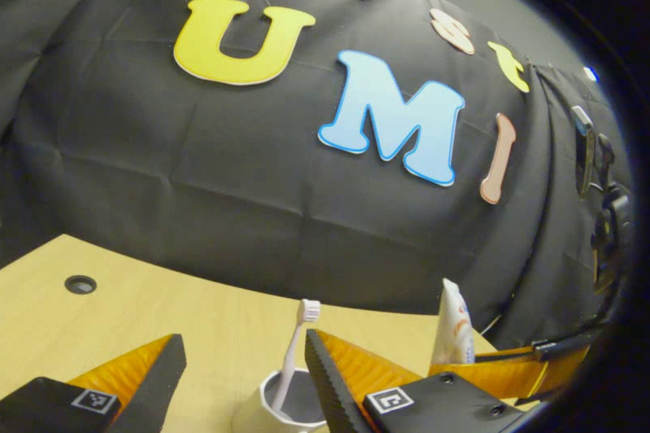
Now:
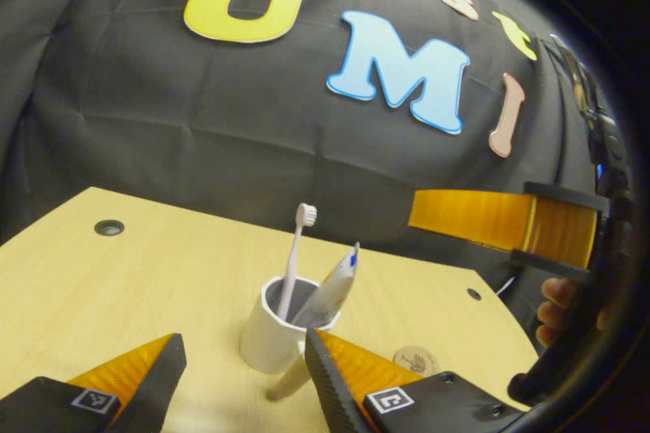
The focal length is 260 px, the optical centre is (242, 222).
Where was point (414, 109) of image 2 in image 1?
[407, 162]
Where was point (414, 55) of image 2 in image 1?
[409, 101]
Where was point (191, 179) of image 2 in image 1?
[169, 233]
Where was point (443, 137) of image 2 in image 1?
[435, 190]
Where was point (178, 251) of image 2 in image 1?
[154, 319]
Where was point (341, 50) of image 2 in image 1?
[335, 96]
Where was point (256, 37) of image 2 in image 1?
[247, 78]
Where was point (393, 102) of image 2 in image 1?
[386, 154]
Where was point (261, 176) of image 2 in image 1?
[244, 233]
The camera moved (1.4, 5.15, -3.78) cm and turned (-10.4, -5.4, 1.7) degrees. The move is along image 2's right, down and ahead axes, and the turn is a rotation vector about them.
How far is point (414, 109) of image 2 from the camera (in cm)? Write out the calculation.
Match in image 1: (407, 162)
Lens distortion: too large to triangulate
Estimated depth ≈ 52.4 cm
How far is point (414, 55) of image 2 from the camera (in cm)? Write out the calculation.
Match in image 1: (409, 101)
Lens distortion: too large to triangulate
Estimated depth ≈ 44.2 cm
